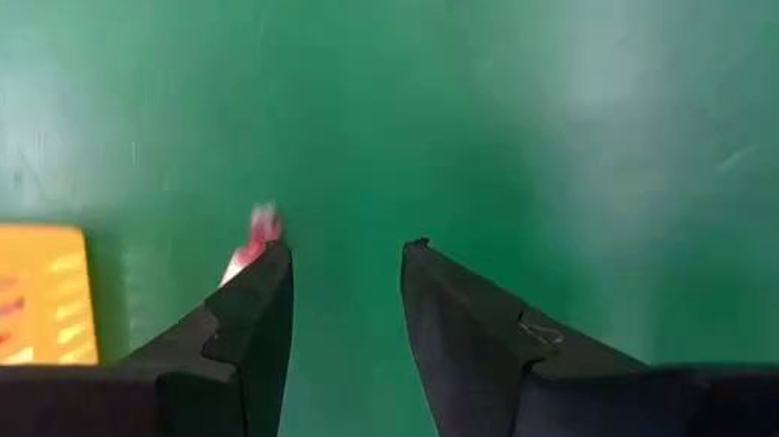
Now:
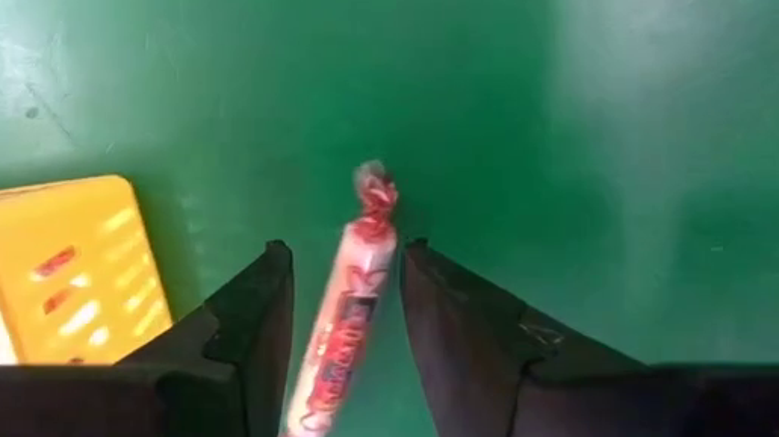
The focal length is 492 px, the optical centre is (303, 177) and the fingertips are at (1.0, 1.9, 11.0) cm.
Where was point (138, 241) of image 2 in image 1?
[79, 282]
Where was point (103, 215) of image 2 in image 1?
[56, 254]
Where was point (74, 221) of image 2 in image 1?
[31, 253]
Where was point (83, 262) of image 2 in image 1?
[31, 291]
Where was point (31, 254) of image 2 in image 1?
out of view
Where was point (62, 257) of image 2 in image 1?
[14, 283]
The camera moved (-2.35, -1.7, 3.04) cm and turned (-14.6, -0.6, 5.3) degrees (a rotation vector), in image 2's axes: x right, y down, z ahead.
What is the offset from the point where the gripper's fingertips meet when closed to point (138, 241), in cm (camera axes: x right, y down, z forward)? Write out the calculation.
In image 1: (79, 282)
Lens distortion: small
Corrected for the turn = (79, 282) rotated by (14.6, 0.6, -5.3) degrees = (96, 174)
Parallax in y = 174 - 241 = -67 px
Pixels from centre = 174 - 177 = -3 px
Depth = (focal length * move down - pixels from centre * move ahead) / parallax = (492 * (-1.7) - (-3) * 3.04) / (-67) = (-836.4 - (-9.12)) / (-67) = -827.28 / (-67) = 12.3 cm
Right of the camera = (x - centre x) * depth / focal length = (138 - 303) * 12.3 / 492 = -4.1 cm
Down from the camera = (y - centre y) * depth / focal length = (241 - 177) * 12.3 / 492 = 1.6 cm
From the fingertips = (right, down, depth) - fingertips = (-4.1, 1.6, 12.3) - (1.0, 1.9, 11.0) = (-5.1, -0.3, 1.3) cm
Between the fingers? no
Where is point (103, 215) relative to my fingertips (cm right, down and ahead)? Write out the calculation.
In image 1: (56, 254)
Lens distortion: small
Corrected for the turn = (56, 254) rotated by (14.6, 0.6, -5.3) degrees = (68, 150)
Parallax in y = 150 - 215 = -65 px
Pixels from centre = 150 - 177 = -27 px
Depth = (focal length * move down - pixels from centre * move ahead) / parallax = (492 * (-1.7) - (-27) * 3.04) / (-65) = (-836.4 - (-82.08)) / (-65) = -754.32 / (-65) = 11.6 cm
Right of the camera = (x - centre x) * depth / focal length = (103 - 303) * 11.6 / 492 = -4.7 cm
Down from the camera = (y - centre y) * depth / focal length = (215 - 177) * 11.6 / 492 = 0.9 cm
From the fingertips = (right, down, depth) - fingertips = (-4.7, 0.9, 11.6) - (1.0, 1.9, 11.0) = (-5.7, -1.0, 0.6) cm
Between the fingers? no
